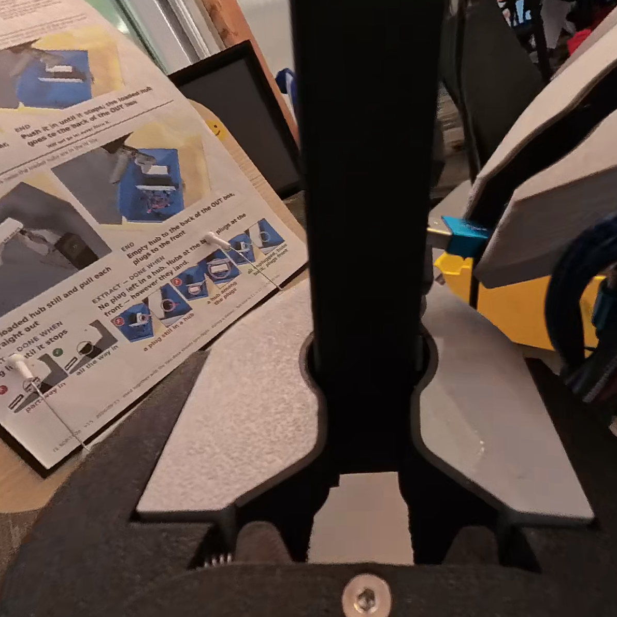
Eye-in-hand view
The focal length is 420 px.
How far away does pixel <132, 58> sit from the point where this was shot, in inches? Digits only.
16.9
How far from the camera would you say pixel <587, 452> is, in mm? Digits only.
66
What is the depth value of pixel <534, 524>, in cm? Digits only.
5.7
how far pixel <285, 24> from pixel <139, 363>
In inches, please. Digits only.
223.6
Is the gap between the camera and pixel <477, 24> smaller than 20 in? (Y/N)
N
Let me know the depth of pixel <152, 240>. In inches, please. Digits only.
15.7
